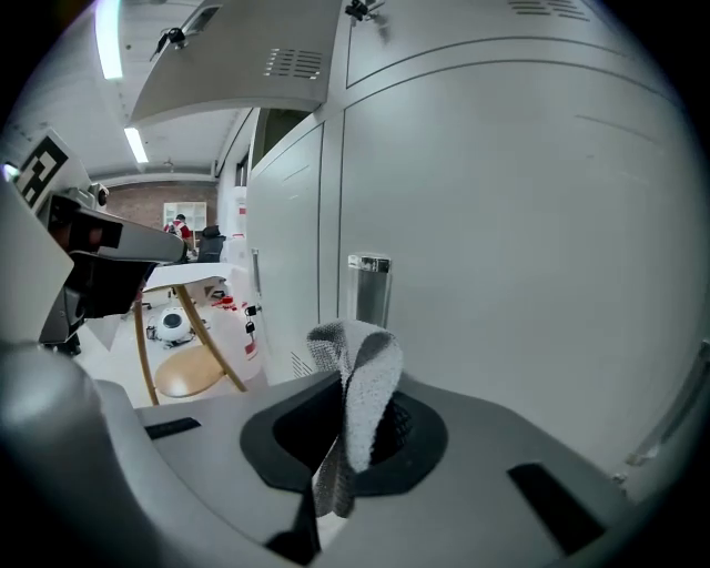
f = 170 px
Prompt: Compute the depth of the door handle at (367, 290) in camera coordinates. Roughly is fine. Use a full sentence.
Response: Measured from the camera, the door handle at (367, 290) is 14 centimeters away.

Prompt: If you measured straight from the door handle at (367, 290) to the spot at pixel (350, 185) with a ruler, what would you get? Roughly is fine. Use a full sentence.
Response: Between the door handle at (367, 290) and the spot at pixel (350, 185), the distance is 9 centimeters.

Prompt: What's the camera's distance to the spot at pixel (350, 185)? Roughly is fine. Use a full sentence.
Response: Seen from the camera, the spot at pixel (350, 185) lies at a depth of 13 centimeters.

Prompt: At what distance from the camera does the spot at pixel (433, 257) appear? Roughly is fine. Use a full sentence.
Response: The depth of the spot at pixel (433, 257) is 10 centimeters.

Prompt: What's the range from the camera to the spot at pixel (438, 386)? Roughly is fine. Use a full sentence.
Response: The estimated depth of the spot at pixel (438, 386) from the camera is 11 centimeters.

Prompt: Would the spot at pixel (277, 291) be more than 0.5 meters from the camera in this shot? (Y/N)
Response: N.

